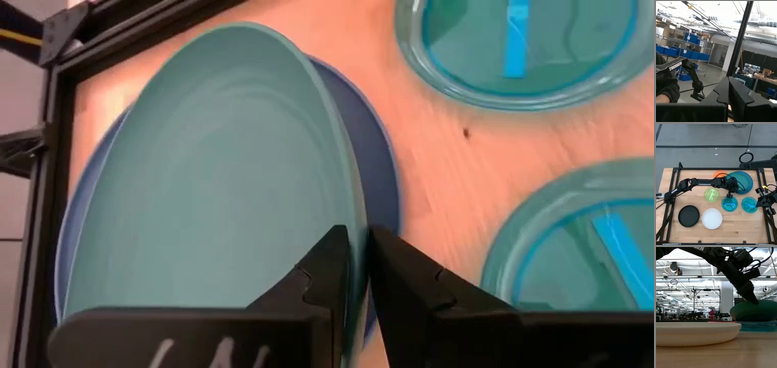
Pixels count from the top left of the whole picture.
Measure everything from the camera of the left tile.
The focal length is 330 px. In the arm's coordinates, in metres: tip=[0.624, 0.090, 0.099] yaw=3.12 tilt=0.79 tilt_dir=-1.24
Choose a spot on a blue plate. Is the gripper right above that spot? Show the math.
Blue plate: at (373, 168)
Where the gripper would land: (400, 276)
Offset right in the image ≈ -0.009 m
Offset up in the image ≈ 0.064 m
Image right, in the arm's axes = (cos(yaw), sin(yaw)) = (cos(3.12), sin(3.12)) = (-1.000, 0.022)
Image up, in the arm's axes = (-sin(yaw), cos(yaw)) = (-0.022, -1.000)
Move = offset right × image right + offset up × image up = -0.009 × (-1.000, 0.022) + 0.064 × (-0.022, -1.000) = (0.008, -0.064) m
Target = tip + move = (0.624, 0.090) + (0.008, -0.064) = (0.632, 0.026) m
Length of the move = √(0.008² + (-0.064)²) = 0.064 m
Lined up (within 0.02 m)? 0.064 ≥ 0.02, so no
